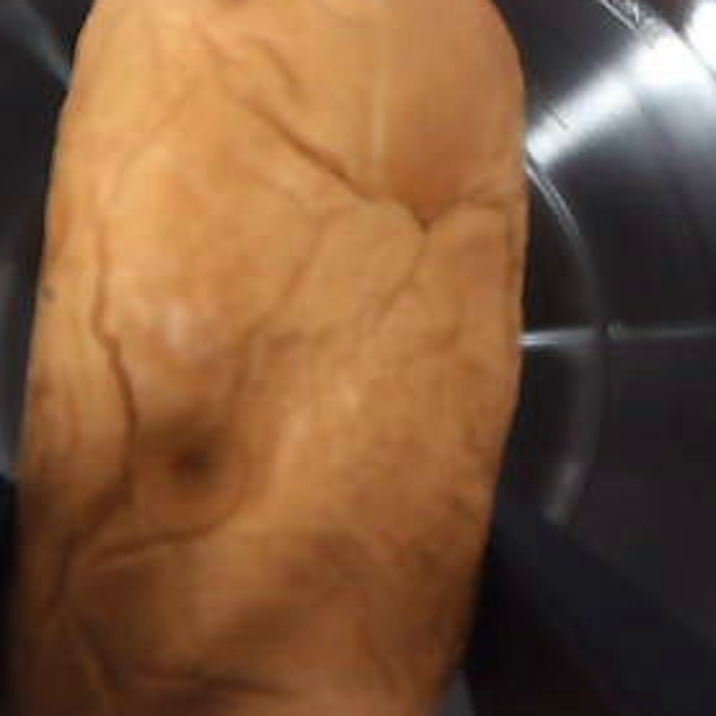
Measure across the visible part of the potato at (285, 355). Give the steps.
True size ≈ 4.4 cm
Edges: (35, 327), (517, 381)
Size in the image = √((517 - 35)² + (381 - 327)²) = 485 px
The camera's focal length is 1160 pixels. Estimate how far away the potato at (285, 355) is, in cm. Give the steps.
Depth = focal length · true size / size in the image = 1160 · 4.4 / 485 = 10.5 cm
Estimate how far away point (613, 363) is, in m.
0.19
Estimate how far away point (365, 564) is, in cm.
9.7
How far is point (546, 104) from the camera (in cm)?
17.7
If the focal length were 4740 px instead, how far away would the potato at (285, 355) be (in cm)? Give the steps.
Depth = focal length · true size / size in the image = 4740 · 4.4 / 485 = 43.0 cm
